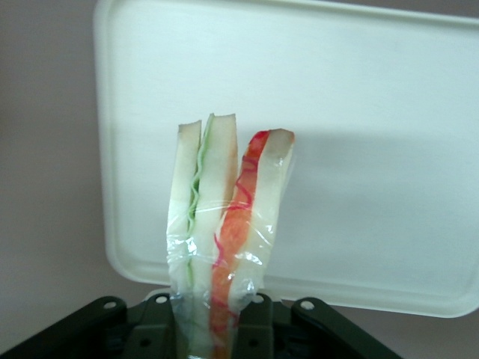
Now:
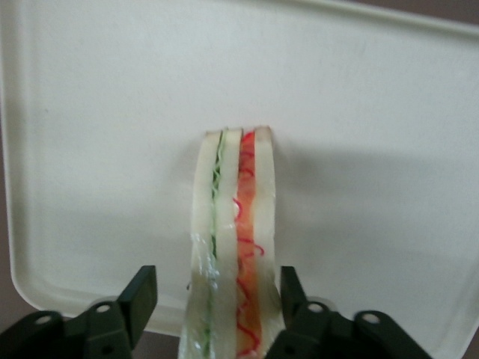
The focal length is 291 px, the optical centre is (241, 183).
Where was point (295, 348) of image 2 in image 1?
on the gripper
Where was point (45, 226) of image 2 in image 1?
[135, 210]
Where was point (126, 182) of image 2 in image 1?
hidden
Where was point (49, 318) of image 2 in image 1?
on the gripper
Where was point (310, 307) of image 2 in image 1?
on the gripper
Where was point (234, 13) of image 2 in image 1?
[290, 22]
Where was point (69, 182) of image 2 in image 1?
[154, 172]
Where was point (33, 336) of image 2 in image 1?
on the gripper
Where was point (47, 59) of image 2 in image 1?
[136, 72]
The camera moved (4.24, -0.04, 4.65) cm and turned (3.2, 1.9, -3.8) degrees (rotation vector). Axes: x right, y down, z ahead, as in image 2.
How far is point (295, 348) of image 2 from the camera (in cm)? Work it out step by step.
Same point in image 1: it moves with the camera, so can't triangulate
Estimated depth ≈ 8.4 cm
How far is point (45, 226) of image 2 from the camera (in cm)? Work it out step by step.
Same point in image 1: (135, 210)
Lens distortion: small
With the camera's turn undone = (135, 210) rotated by (-3.2, -1.9, 3.8) degrees = (121, 219)
Shift in x = 121 - 45 = 76 px
Pixels from centre = 121 - 241 = -120 px
Depth = (focal length × move right - pixels from centre × move ahead) / shift = (291 × 4.24 - (-120) × 4.65) / 76 = (1233.84 - (-558)) / 76 = 1791.84 / 76 = 23.6 cm
